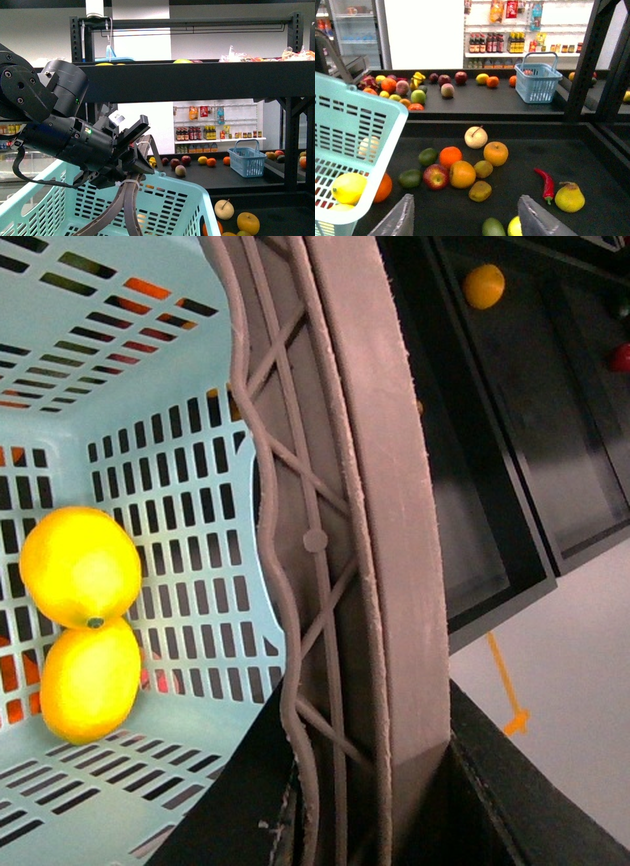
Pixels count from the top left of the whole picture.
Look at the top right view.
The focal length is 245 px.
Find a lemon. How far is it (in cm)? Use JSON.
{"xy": [570, 196], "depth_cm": 66.0}
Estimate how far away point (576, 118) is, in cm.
105.0
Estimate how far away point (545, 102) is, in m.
1.483
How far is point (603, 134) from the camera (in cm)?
97.1
